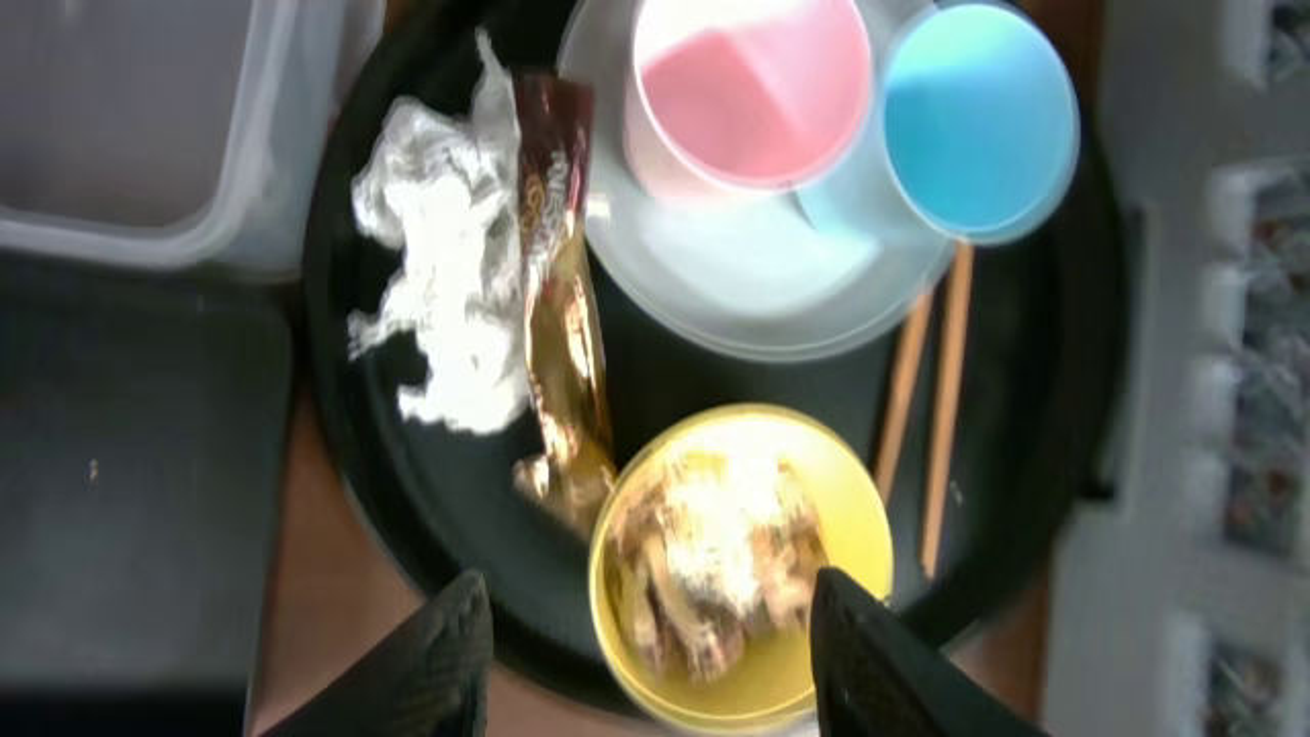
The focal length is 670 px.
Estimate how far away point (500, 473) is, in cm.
27.3
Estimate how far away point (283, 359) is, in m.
0.250
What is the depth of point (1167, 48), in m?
0.306
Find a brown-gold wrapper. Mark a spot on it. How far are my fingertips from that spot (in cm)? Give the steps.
Where the fingertips would meet: at (651, 605), depth ~ 9.5 cm
Brown-gold wrapper: at (565, 478), depth ~ 25.7 cm
Forward = object depth - fingertip depth = 25.7 - 9.5 = 16.2 cm
Right of the fingertips ~ -3.5 cm
Down from the fingertips ~ 0.8 cm
Total distance = sqrt(forward**2 + right**2 + down**2) = sqrt(16.2**2 + (-3.5)**2 + 0.8**2) = 16.6 cm
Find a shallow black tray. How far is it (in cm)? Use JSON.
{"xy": [453, 521], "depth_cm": 27.0}
